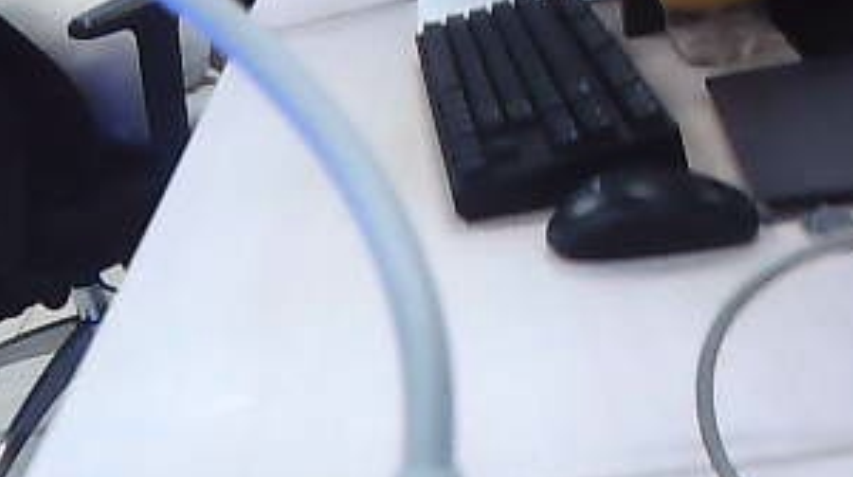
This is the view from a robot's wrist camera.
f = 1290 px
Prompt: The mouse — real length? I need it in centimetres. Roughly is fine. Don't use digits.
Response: ten centimetres

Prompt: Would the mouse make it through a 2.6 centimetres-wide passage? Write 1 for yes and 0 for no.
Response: 0

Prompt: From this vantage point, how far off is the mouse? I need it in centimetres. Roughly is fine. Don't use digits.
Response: sixty-seven centimetres

